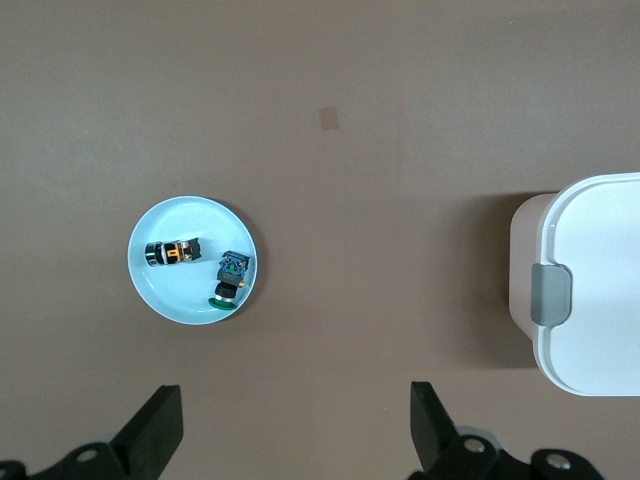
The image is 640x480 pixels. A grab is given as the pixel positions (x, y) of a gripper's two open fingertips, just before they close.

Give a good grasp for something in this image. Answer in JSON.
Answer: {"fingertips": [[174, 233], [180, 267]]}

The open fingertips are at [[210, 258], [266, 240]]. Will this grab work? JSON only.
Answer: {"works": true}

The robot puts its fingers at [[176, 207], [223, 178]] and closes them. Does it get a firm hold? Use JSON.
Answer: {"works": false, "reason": "slips"}

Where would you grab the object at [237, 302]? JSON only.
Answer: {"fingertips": [[210, 288], [228, 321]]}

